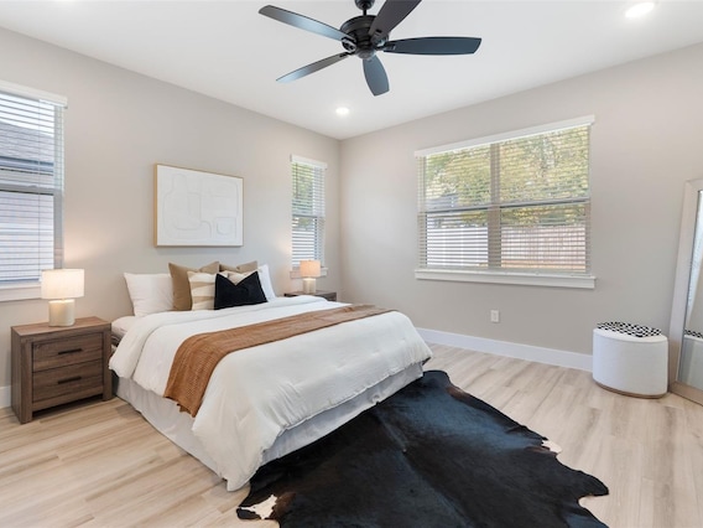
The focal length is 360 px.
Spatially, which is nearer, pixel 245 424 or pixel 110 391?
pixel 245 424

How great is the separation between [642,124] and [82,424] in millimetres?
5063

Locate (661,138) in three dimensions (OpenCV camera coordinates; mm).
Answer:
(2653, -1078, 3202)

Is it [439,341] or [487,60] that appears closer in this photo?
[487,60]

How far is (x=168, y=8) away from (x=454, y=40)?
6.34 ft

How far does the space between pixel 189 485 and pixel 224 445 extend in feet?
1.01

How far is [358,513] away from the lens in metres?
1.62

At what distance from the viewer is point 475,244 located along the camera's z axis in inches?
167

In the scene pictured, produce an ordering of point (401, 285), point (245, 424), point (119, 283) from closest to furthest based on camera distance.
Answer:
1. point (245, 424)
2. point (119, 283)
3. point (401, 285)

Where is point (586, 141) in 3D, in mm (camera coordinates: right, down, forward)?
(2241, -1169, 3545)

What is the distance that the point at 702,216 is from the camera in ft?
9.92

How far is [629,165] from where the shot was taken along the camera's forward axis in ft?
11.0

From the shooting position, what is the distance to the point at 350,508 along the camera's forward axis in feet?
5.43

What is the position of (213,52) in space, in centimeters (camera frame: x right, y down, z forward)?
(-117, -177, 296)

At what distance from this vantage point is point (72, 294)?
257 centimetres

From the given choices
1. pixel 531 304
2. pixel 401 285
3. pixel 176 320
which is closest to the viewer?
pixel 176 320

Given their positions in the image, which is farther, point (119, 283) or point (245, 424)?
point (119, 283)

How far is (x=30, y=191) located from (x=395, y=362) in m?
3.16

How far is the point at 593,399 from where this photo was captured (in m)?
2.91

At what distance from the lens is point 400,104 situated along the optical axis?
4.13 meters

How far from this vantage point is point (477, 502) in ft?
5.62

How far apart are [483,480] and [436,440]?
408 millimetres

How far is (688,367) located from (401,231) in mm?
3015
